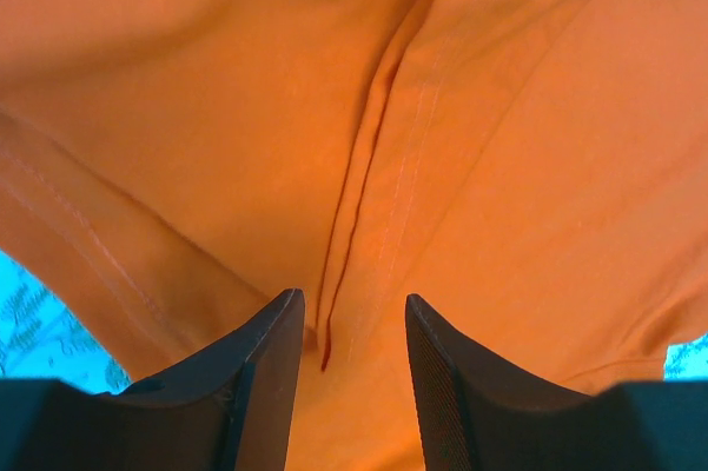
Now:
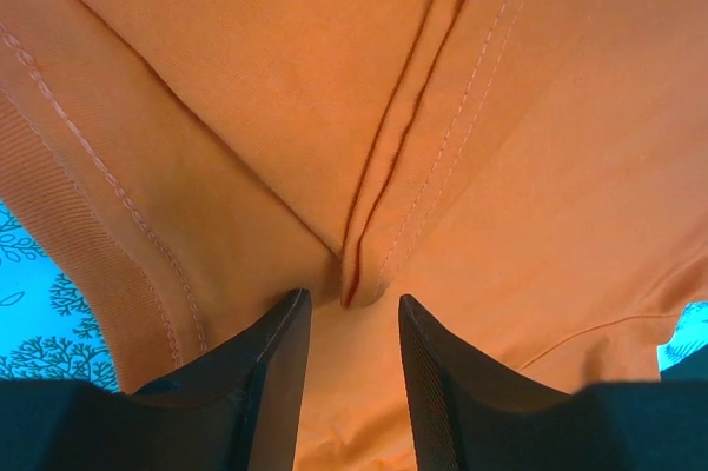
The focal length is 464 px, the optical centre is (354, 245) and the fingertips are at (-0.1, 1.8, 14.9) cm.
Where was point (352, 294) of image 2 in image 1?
[326, 360]
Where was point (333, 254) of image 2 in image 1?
[310, 330]
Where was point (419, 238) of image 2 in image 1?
[378, 310]
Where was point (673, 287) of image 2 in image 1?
[652, 331]
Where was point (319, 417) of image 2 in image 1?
[325, 467]
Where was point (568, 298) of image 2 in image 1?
[542, 349]
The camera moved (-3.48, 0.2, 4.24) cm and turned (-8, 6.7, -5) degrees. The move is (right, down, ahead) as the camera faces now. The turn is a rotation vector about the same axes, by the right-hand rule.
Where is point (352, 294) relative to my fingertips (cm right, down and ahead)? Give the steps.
Same point in image 1: (326, 360)
Lens distortion: small
Without the rotation = (326, 360) rotated by (8, -6.7, 5) degrees = (265, 289)
Disparity in x = 265 - 352 = -87 px
Pixels from centre = 265 - 354 = -89 px
Depth = (focal length × move right - pixels from centre × move ahead) / disparity = (464 × (-3.48) - (-89) × 4.24) / (-87) = (-1614.72 - (-377.36)) / (-87) = -1237.36 / (-87) = 14.2 cm
Right of the camera = (x - centre x) × depth / focal length = (352 - 354) × 14.2 / 464 = -0.1 cm
Down from the camera = (y - centre y) × depth / focal length = (294 - 245) × 14.2 / 464 = 1.5 cm
Offset = (right, down, depth) - fingertips = (-0.1, 1.5, 14.2) - (-0.1, 1.8, 14.9) = (0.0, -0.3, -0.7) cm
If I closed now, would that point be between the fingertips? yes
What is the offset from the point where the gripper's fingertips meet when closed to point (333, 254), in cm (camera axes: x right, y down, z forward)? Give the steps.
Same point in image 1: (310, 330)
Lens distortion: small
Without the rotation = (310, 330) rotated by (8, -6.7, 5) degrees = (251, 259)
Disparity in x = 251 - 333 = -82 px
Pixels from centre = 251 - 354 = -103 px
Depth = (focal length × move right - pixels from centre × move ahead) / disparity = (464 × (-3.48) - (-103) × 4.24) / (-82) = (-1614.72 - (-436.72)) / (-82) = -1178 / (-82) = 14.4 cm
Right of the camera = (x - centre x) × depth / focal length = (333 - 354) × 14.4 / 464 = -0.7 cm
Down from the camera = (y - centre y) × depth / focal length = (254 - 245) × 14.4 / 464 = 0.3 cm
Offset = (right, down, depth) - fingertips = (-0.7, 0.3, 14.4) - (-0.1, 1.8, 14.9) = (-0.6, -1.5, -0.5) cm
If I closed now, would that point be between the fingertips? maybe
